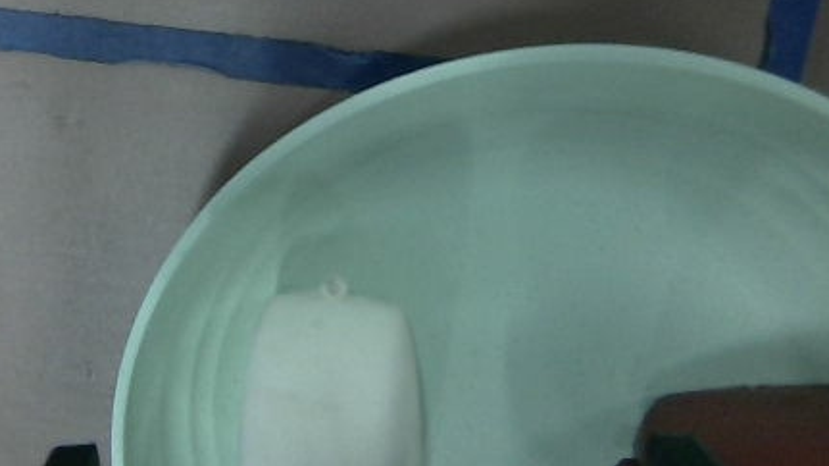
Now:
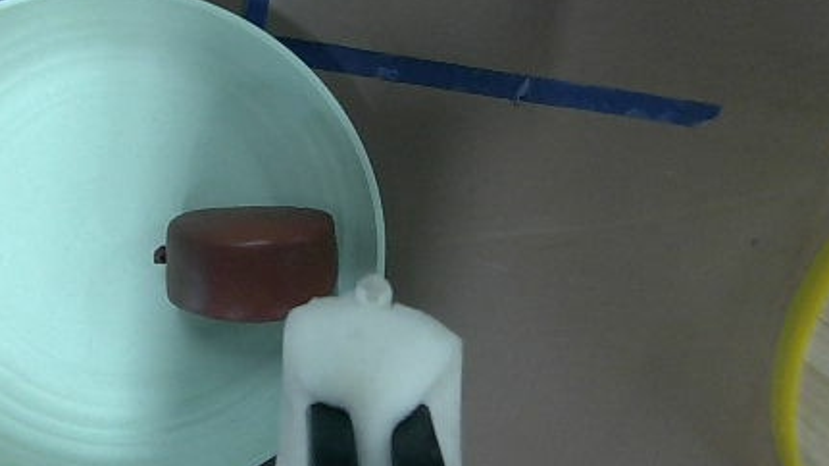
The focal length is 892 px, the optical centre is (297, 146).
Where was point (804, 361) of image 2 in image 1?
out of view
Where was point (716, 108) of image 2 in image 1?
out of view
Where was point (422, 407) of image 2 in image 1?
on the gripper
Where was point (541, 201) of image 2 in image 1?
out of view
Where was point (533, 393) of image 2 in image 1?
out of view
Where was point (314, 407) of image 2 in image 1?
on the gripper
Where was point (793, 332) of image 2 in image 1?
out of view
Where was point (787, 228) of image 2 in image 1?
out of view
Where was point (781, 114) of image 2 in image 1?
out of view
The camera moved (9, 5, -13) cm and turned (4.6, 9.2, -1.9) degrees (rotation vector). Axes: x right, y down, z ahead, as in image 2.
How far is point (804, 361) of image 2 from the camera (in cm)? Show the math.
In image 1: out of view, so can't triangulate
Depth by eye ≈ 35.7 cm
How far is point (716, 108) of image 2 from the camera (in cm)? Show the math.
In image 1: out of view, so can't triangulate
Depth by eye ≈ 34.9 cm
